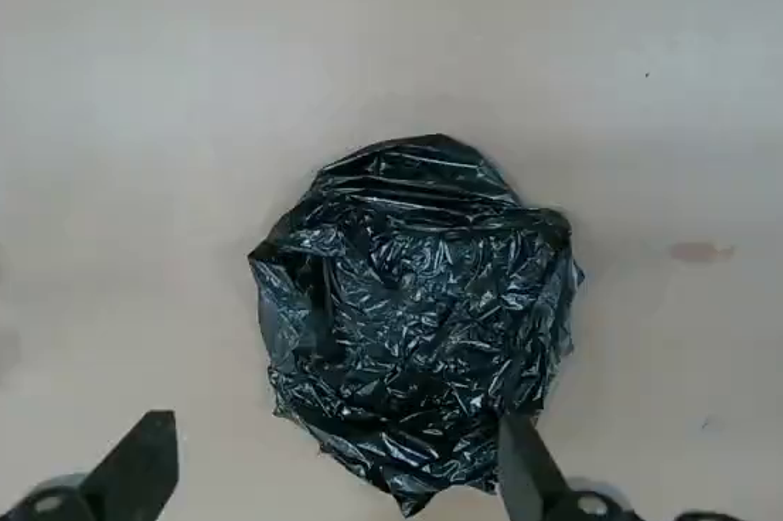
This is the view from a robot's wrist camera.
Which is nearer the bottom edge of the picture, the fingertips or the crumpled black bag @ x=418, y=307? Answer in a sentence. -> The fingertips are closer to the bottom edge than the crumpled black bag @ x=418, y=307.
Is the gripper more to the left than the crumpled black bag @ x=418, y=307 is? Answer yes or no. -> Yes.
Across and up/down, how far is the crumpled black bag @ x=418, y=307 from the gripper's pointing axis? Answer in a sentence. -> The in-plane displacement from the gripper axis to the crumpled black bag @ x=418, y=307 amounts to 5.2 centimetres to the right and 7.3 centimetres down.
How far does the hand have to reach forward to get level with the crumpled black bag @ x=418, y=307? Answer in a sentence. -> The forward offset of the crumpled black bag @ x=418, y=307 from the gripper's fingertips along the gripper's pointing direction is 43.3 centimetres.
